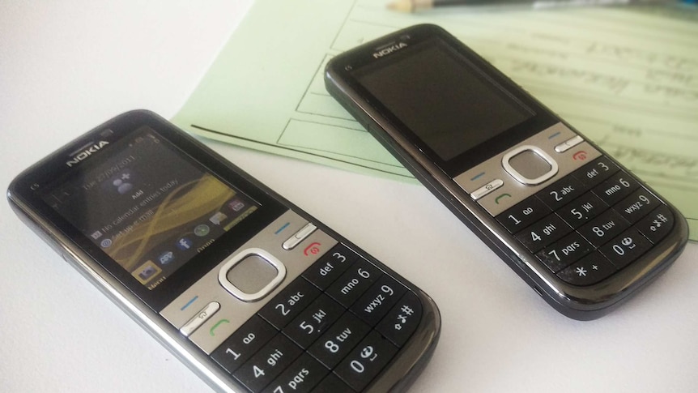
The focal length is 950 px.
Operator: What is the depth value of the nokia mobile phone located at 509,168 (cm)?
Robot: 26.6 centimeters.
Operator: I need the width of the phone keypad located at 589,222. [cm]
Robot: 4.3 centimeters.
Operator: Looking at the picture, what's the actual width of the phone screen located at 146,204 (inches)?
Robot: 1.5 inches.
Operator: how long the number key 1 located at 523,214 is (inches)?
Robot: 0.5 inches.
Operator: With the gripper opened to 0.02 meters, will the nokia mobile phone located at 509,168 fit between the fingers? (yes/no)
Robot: No.
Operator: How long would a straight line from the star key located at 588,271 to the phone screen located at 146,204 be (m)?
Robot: 0.119 meters.
